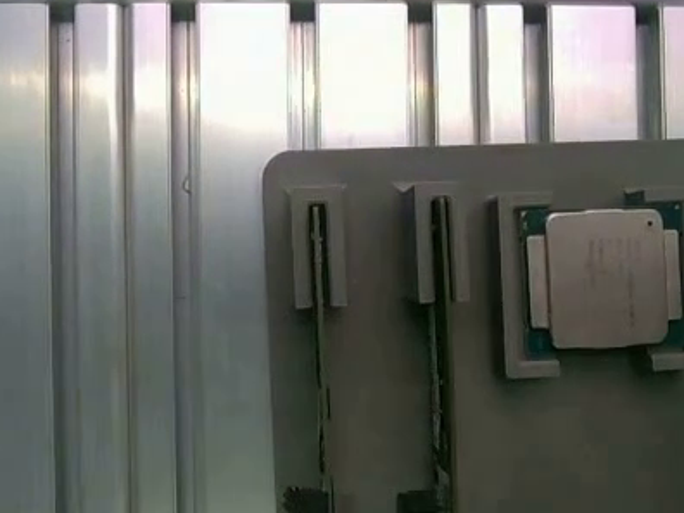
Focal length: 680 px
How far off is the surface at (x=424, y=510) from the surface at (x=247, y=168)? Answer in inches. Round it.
5 in
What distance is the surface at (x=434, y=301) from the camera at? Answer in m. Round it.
0.20 m
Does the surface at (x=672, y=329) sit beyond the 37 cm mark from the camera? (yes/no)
no
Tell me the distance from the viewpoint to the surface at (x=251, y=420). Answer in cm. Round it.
22 cm
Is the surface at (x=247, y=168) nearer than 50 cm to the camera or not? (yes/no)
yes
